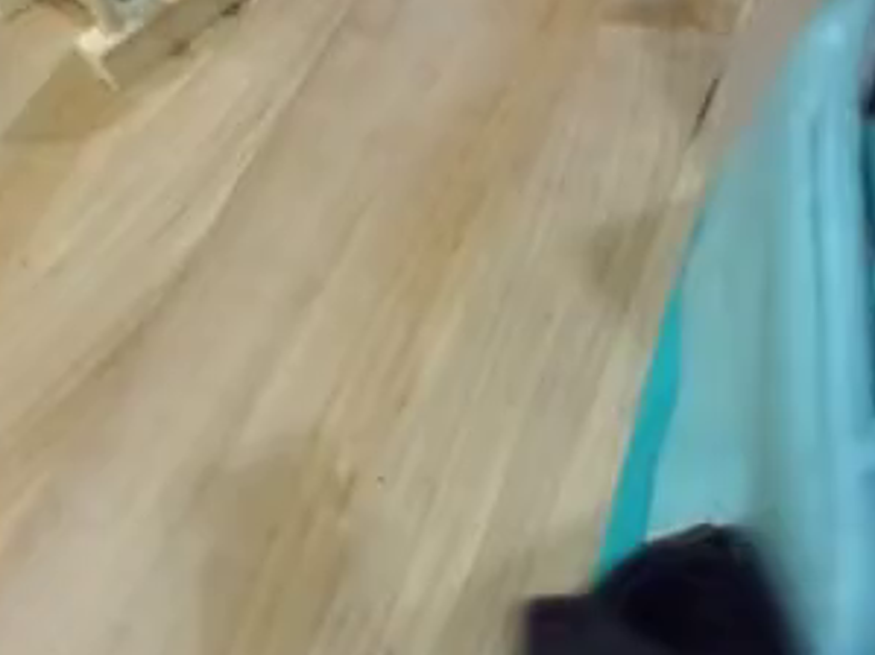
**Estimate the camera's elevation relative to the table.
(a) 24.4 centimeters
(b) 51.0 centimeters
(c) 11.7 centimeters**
a

